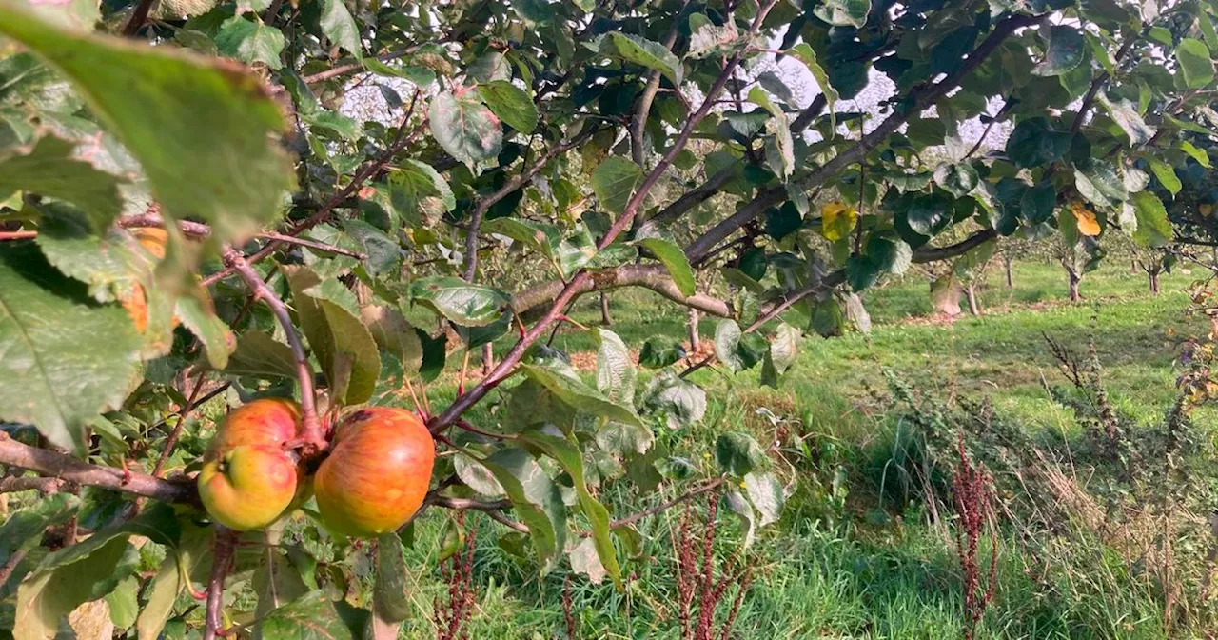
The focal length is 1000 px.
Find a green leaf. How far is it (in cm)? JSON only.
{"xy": [87, 570], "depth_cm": 56.1}
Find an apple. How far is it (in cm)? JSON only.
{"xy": [374, 472], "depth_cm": 48.0}
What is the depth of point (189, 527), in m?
0.566
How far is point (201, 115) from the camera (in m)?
0.230
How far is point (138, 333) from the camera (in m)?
0.368
